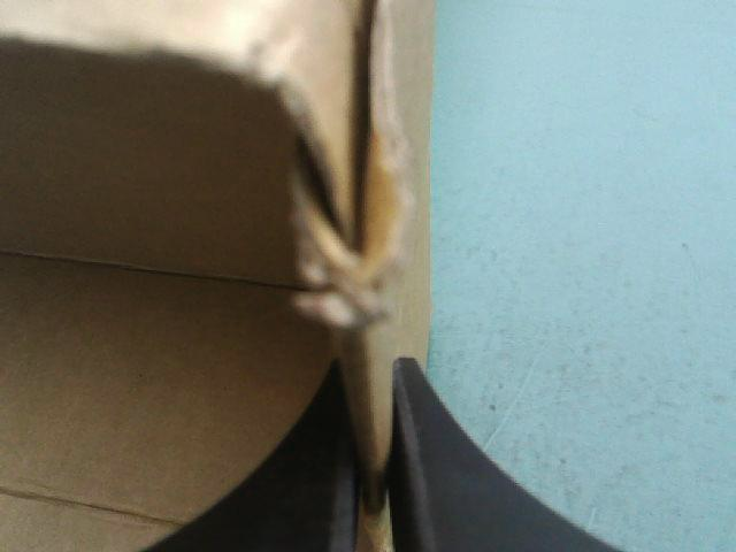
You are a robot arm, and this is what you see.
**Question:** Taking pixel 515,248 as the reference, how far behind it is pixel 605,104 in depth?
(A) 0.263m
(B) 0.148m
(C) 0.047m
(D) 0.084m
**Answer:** C

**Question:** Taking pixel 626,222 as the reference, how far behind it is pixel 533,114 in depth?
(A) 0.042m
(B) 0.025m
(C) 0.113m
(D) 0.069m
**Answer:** A

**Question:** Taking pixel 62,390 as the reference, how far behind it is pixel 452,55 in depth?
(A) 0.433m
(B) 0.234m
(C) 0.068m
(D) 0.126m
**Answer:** D

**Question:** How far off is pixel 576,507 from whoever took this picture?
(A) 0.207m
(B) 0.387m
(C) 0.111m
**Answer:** A

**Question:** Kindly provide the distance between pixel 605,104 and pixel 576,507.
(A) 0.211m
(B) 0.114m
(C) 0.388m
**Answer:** A

